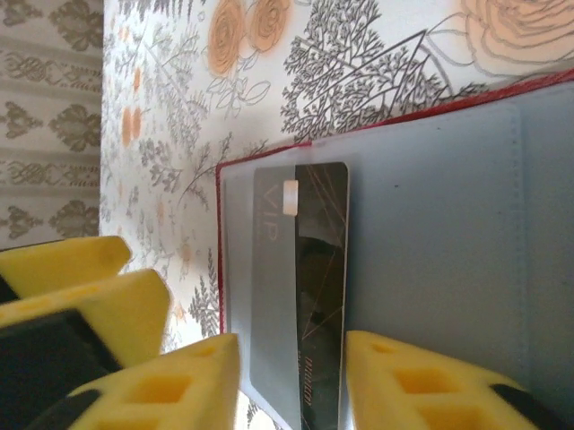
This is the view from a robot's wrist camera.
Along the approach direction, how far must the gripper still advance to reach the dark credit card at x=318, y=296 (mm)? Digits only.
17
